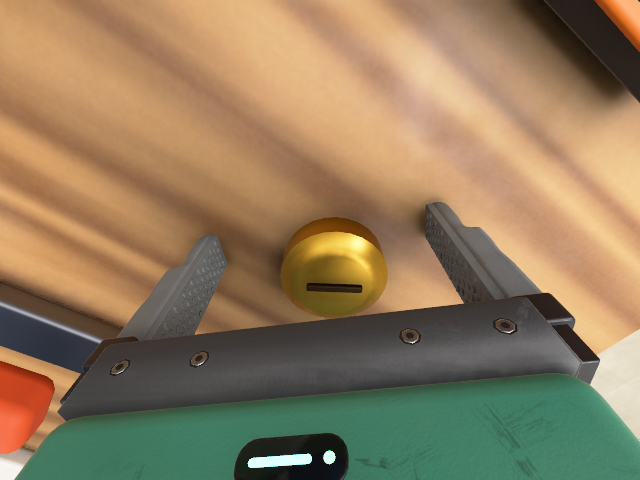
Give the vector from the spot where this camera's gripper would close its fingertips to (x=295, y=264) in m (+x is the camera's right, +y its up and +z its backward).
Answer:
(-0.012, -0.014, 0.015)

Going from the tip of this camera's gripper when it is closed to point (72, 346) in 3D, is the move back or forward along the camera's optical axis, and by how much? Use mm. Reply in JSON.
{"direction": "forward", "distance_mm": 24}

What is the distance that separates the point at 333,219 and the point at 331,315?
0.171 feet

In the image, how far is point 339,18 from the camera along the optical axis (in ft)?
0.384

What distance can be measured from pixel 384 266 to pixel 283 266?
5.1 cm

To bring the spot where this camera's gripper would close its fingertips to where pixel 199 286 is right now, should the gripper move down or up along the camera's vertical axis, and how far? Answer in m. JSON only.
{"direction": "down", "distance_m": 0.023}

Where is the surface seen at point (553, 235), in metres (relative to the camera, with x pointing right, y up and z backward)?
(0.125, 0.002, -0.163)

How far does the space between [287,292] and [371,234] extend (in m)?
0.054

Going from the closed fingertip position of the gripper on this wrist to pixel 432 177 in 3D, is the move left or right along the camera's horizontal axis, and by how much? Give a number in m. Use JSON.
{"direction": "right", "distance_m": 0.054}

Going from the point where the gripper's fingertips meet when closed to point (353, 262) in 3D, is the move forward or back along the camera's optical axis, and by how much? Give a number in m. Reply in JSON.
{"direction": "back", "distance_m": 0.018}

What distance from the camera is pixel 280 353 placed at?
7.1 centimetres

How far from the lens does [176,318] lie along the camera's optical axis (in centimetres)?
11.7

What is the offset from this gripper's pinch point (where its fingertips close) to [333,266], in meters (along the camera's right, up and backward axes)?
(0.006, -0.015, 0.017)

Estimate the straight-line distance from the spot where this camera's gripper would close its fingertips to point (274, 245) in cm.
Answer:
2.6

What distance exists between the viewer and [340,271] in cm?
15.0

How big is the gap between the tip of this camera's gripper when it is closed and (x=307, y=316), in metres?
0.060

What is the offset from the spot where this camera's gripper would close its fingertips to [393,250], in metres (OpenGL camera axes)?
(0.040, -0.008, -0.004)

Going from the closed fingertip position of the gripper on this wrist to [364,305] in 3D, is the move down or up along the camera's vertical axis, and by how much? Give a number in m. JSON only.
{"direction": "down", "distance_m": 0.037}

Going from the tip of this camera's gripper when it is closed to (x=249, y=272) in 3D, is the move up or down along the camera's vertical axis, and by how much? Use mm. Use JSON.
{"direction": "down", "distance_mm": 21}

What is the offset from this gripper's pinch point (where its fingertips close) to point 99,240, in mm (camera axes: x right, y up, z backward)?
(-122, -3, -3)
